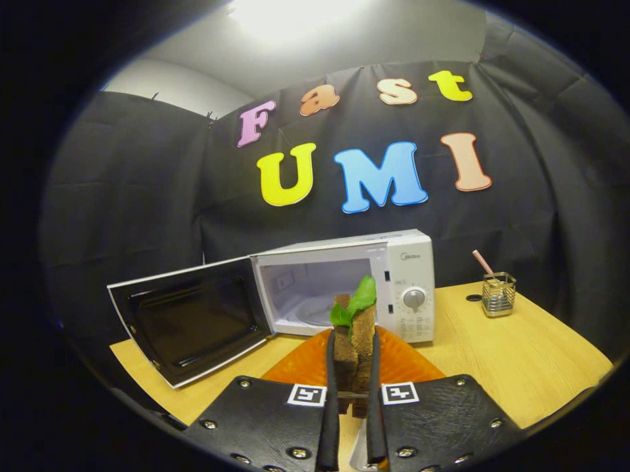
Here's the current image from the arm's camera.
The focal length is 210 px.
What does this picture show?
It shows a gripper holding a brown and green item in front of an open white microwave, with colourful letters on a black backdrop behind it.
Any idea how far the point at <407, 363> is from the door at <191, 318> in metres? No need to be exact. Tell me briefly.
They're about 0.39 meters apart.
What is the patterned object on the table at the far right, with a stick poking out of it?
A small clear glass
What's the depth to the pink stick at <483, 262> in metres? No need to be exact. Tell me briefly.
Close to 0.41 meters.
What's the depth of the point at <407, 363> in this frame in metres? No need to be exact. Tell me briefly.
It's roughly 0.08 meters from the lens.
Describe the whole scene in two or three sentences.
A white microwave with its door open stands on a light wooden table in front of a black backdrop with colourful letters on it. A gripper in the foreground holds a brown item with green leaf-like pieces. A small glass holding a pink stick is on the right side of the table.
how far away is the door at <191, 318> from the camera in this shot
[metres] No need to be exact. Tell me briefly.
The depth is 0.33 meters.
